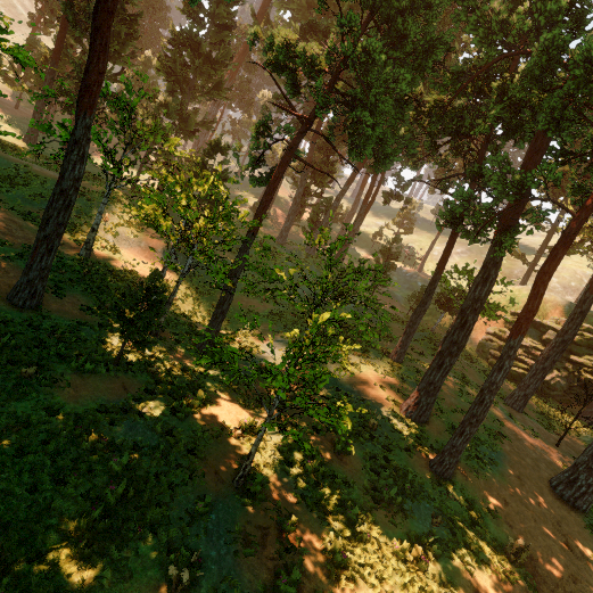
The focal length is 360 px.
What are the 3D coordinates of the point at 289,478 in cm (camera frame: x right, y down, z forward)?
(-20, 547, 1132)

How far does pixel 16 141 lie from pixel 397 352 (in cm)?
3622

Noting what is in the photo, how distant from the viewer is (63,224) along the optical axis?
13.2 meters

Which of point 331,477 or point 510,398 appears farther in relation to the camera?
point 510,398

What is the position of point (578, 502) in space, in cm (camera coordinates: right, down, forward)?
(1182, 856, 1553)

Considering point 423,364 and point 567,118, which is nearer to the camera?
point 567,118

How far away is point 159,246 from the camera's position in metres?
26.0

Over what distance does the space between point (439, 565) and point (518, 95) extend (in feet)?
53.6

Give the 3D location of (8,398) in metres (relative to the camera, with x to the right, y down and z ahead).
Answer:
(-7.44, 2.61, 9.68)

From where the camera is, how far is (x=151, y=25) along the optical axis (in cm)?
5292

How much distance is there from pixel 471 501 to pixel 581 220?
10.7 meters

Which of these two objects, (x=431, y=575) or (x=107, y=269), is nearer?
(x=431, y=575)

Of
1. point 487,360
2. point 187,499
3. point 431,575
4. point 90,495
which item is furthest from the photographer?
point 487,360

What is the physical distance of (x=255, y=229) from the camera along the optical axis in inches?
659

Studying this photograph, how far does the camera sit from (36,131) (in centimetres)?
3286

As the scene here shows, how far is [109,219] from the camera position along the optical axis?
25.4 m

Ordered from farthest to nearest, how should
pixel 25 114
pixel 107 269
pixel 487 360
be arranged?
pixel 25 114, pixel 487 360, pixel 107 269

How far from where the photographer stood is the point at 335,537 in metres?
9.63

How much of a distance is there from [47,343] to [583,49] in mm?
19336

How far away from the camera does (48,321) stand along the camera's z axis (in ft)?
43.9

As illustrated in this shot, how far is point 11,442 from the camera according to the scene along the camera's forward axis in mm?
8725

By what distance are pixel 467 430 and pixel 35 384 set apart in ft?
46.7

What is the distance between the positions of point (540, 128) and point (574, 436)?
22.1 metres
